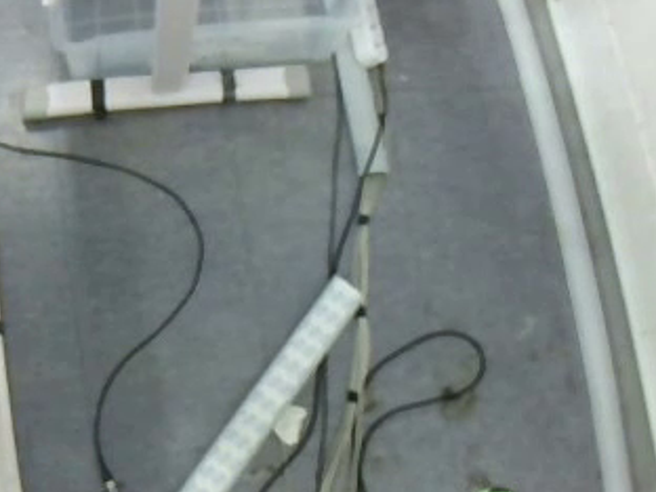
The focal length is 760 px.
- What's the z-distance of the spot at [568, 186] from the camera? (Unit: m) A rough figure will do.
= 1.42
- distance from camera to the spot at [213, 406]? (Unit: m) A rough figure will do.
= 1.18
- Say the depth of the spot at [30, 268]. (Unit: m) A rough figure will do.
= 1.18
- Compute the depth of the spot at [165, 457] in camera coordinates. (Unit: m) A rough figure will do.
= 1.15
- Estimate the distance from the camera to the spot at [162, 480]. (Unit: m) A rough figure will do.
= 1.14
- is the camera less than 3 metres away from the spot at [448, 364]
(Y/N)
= Y
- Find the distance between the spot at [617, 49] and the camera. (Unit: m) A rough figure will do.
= 1.28
